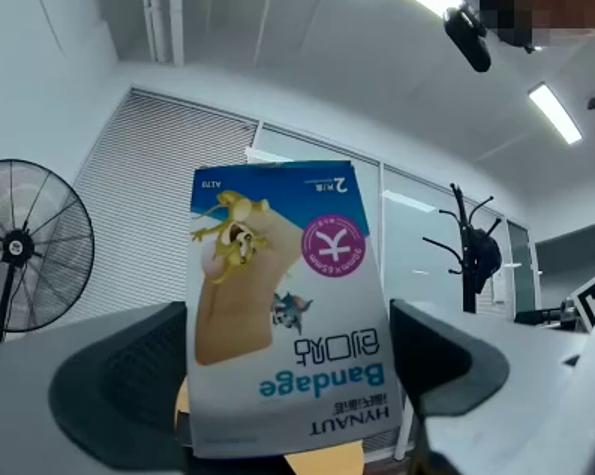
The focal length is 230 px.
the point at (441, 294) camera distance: 5.9 feet
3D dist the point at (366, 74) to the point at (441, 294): 7.7 feet
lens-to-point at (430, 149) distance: 7.2 feet
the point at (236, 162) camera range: 4.7 feet
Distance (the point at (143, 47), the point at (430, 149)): 10.1 feet
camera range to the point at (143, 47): 4.2 feet
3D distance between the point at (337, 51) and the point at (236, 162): 5.5 feet
